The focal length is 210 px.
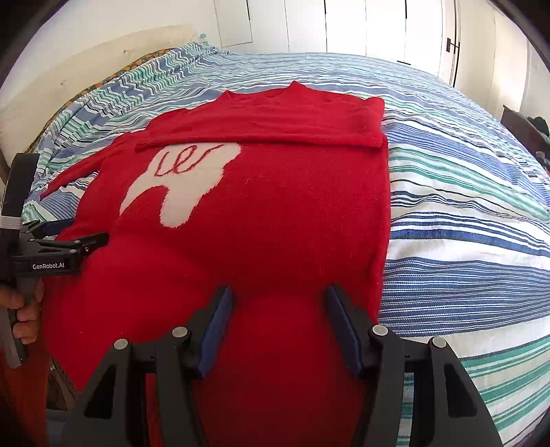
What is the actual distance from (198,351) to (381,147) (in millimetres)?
202

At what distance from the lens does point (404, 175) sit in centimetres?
14.6

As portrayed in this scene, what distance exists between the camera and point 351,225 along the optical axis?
0.379 feet

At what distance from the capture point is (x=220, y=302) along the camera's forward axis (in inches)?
3.53

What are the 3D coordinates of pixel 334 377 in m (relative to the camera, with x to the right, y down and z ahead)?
(0.025, 0.062, 0.074)

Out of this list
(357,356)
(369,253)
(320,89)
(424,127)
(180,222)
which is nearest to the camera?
(357,356)

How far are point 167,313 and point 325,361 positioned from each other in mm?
83

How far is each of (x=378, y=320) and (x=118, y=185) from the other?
0.25m

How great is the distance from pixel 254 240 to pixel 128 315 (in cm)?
8.9

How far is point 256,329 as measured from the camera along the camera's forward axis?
0.305 feet

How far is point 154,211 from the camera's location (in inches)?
5.29

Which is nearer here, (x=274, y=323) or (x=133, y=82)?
(x=274, y=323)

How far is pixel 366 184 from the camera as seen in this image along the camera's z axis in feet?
0.44

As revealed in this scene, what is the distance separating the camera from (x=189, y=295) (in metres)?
0.10

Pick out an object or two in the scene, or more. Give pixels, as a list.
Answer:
- bed (464, 206)

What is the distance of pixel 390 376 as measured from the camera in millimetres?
47

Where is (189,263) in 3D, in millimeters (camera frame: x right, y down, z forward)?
(-51, 16, 114)

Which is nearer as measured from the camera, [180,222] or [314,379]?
[314,379]
